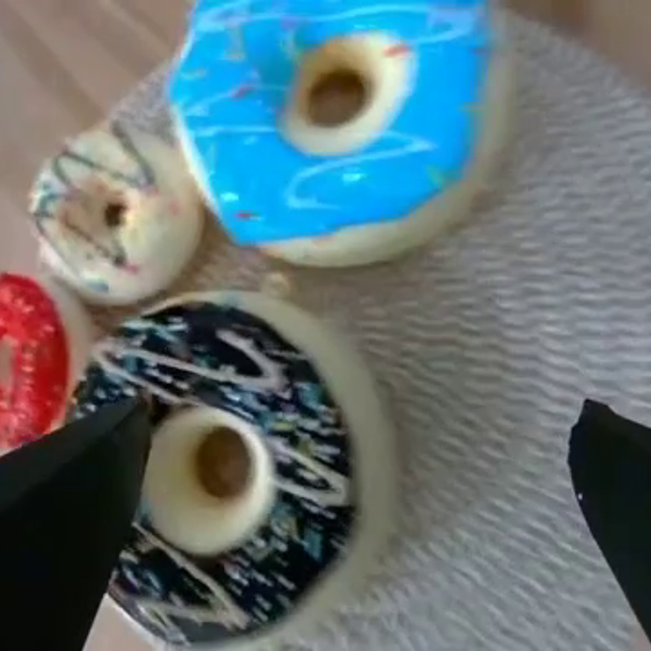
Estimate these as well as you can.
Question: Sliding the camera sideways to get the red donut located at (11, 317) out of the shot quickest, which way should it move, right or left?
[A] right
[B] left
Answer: A

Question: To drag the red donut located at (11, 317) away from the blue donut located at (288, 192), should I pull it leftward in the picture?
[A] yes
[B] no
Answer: A

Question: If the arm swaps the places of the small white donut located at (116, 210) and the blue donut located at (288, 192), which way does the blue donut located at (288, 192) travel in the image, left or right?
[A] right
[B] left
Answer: B

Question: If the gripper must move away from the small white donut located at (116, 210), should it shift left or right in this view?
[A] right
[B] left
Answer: A

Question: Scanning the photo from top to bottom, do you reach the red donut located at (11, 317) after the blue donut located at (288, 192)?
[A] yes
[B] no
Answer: A

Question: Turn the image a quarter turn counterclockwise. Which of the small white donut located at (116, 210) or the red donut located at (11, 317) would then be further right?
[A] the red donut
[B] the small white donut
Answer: A

